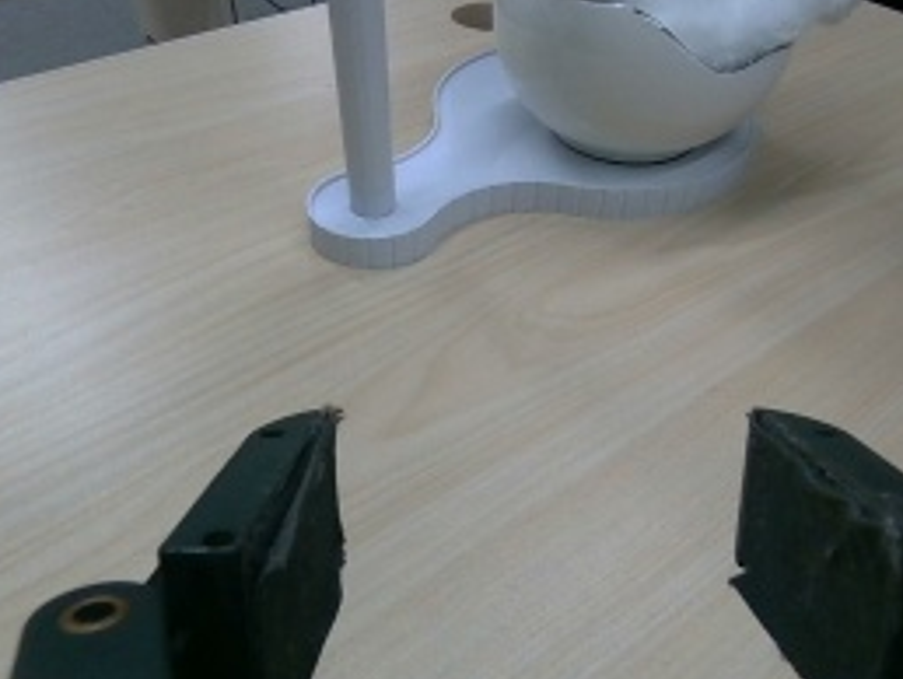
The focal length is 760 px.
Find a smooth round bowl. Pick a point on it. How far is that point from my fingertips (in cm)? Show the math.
Where the fingertips would meet: at (544, 460), depth: about 11.4 cm
Smooth round bowl: at (610, 82), depth: about 30.8 cm
Ahead = object depth - fingertip depth = 30.8 - 11.4 = 19.4 cm
Right of the fingertips: about 4.4 cm
Down from the fingertips: about -14.1 cm
Total distance = sqrt(ahead^2 + right^2 + down^2) = sqrt(19.4^2 + 4.4^2 + (-14.1)^2) = 24.4 cm
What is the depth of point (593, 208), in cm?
34.9
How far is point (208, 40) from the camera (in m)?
0.475
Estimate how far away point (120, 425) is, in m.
0.257
